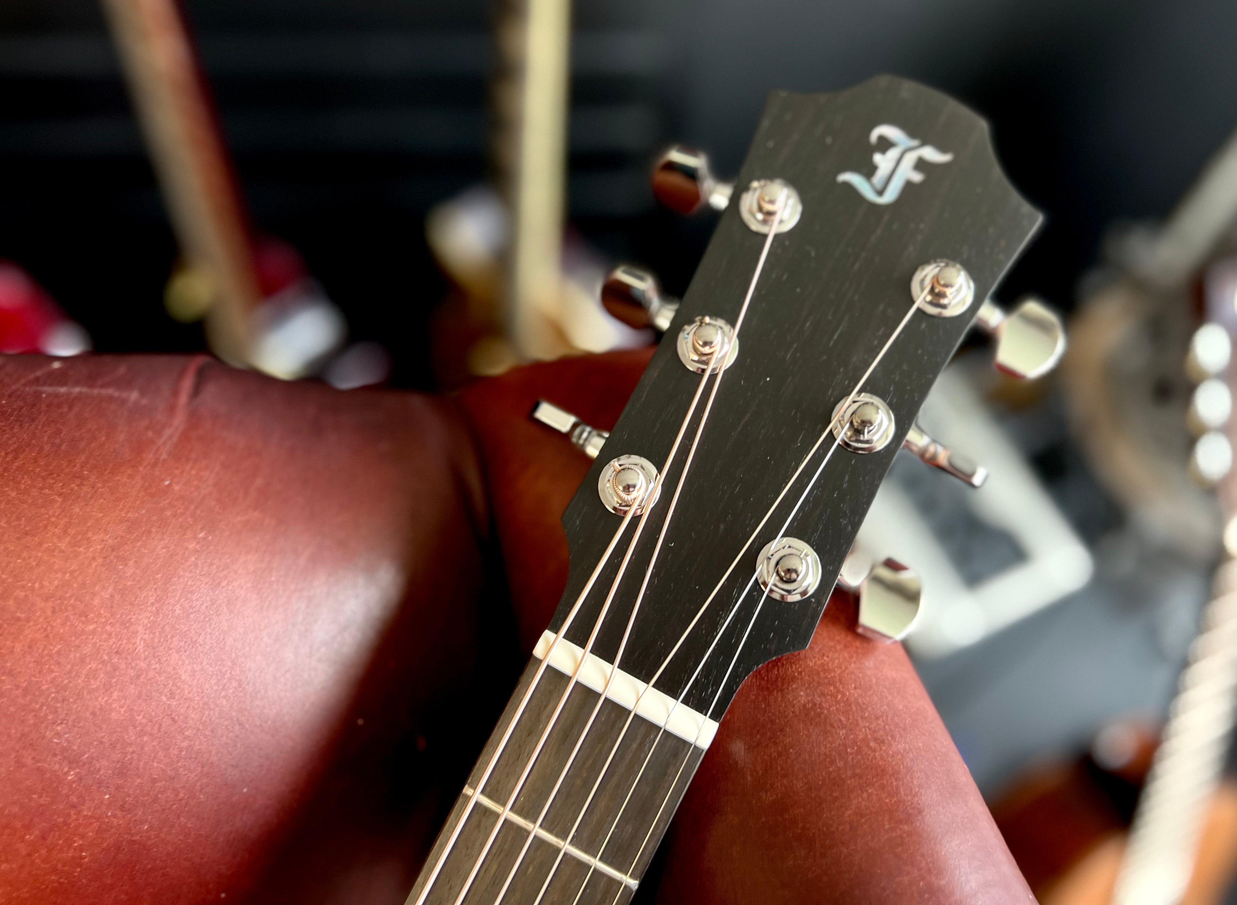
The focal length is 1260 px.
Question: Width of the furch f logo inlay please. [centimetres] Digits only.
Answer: 2.1

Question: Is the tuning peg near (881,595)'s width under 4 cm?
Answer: yes

